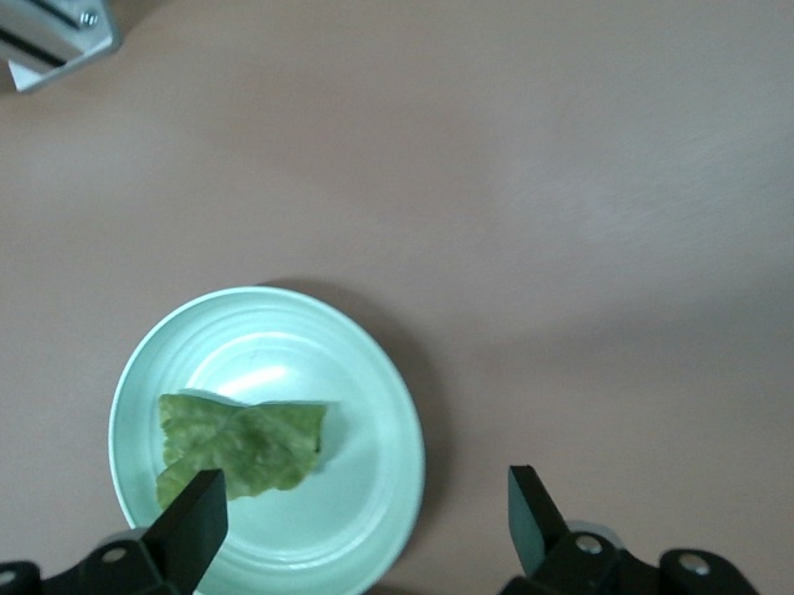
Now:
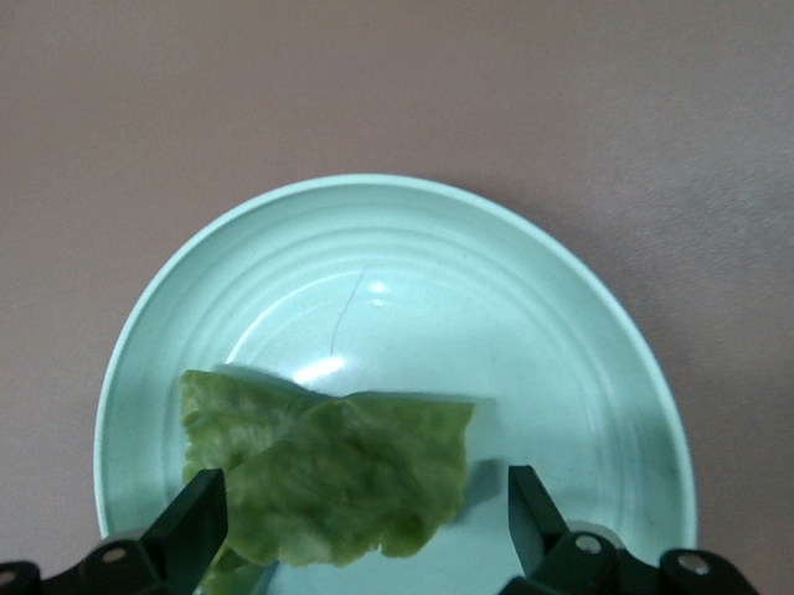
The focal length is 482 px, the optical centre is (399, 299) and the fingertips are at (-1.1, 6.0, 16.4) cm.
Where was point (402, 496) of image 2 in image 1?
[286, 458]
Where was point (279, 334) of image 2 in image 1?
[217, 370]
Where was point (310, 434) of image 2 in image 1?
[236, 427]
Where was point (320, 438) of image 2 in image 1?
[242, 429]
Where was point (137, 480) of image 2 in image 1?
[135, 461]
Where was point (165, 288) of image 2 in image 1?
[147, 347]
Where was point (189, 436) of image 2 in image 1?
[165, 433]
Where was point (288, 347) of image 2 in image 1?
[222, 378]
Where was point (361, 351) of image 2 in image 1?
[264, 378]
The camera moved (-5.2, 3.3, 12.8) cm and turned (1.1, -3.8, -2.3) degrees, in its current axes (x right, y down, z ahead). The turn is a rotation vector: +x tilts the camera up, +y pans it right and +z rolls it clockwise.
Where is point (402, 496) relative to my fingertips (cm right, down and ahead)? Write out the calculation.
Match in image 1: (286, 458)
Lens distortion: small
Without the rotation = (286, 458) rotated by (-1.1, 3.8, 2.3) degrees = (312, 462)
Shift in x = 312 - 402 = -90 px
Pixels from centre = 312 - 399 = -87 px
Depth = (focal length * move right - pixels from centre * move ahead) / shift = (482 * (-5.2) - (-87) * 12.8) / (-90) = (-2506.4 - (-1113.6)) / (-90) = -1392.8 / (-90) = 15.5 cm
Right of the camera = (x - centre x) * depth / focal length = (402 - 399) * 15.5 / 482 = 0.1 cm
Down from the camera = (y - centre y) * depth / focal length = (496 - 299) * 15.5 / 482 = 6.3 cm
From the fingertips = (right, down, depth) - fingertips = (0.1, 6.3, 15.5) - (-1.1, 6.0, 16.4) = (1.2, 0.3, -0.9) cm
Between the fingers? yes
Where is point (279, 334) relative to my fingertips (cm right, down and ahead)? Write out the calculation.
Match in image 1: (217, 370)
Lens distortion: small
Without the rotation = (217, 370) rotated by (-1.1, 3.8, 2.3) degrees = (249, 371)
Shift in y = 371 - 334 = 37 px
Pixels from centre = 371 - 299 = 72 px
Depth = (focal length * move down - pixels from centre * move ahead) / shift = (482 * 3.3 - 72 * 12.8) / 37 = (1590.6 - 921.6) / 37 = 669 / 37 = 18.1 cm
Right of the camera = (x - centre x) * depth / focal length = (279 - 399) * 18.1 / 482 = -4.5 cm
Down from the camera = (y - centre y) * depth / focal length = (334 - 299) * 18.1 / 482 = 1.3 cm
From the fingertips = (right, down, depth) - fingertips = (-4.5, 1.3, 18.1) - (-1.1, 6.0, 16.4) = (-3.4, -4.7, 1.7) cm
Between the fingers? no
